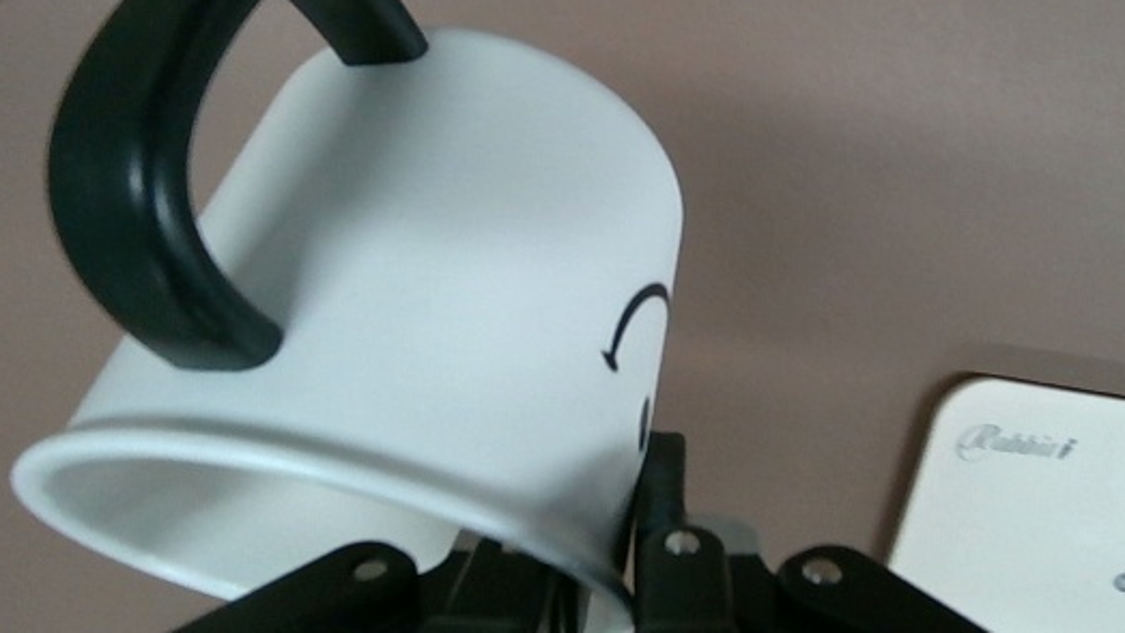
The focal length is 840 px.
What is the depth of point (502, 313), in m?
0.121
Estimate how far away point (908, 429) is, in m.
0.538
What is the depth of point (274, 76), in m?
0.425
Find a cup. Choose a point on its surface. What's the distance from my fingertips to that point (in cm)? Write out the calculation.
Where the fingertips would meet: at (619, 509), depth ≈ 16.4 cm
Cup: at (399, 336), depth ≈ 11.2 cm
Ahead = object depth - fingertip depth = 11.2 - 16.4 = -5.2 cm
Right of the fingertips ≈ -2.6 cm
Down from the fingertips ≈ -4.3 cm
Total distance = √(ahead² + right² + down²) = √((-5.2)² + (-2.6)² + (-4.3)²) = 7.2 cm
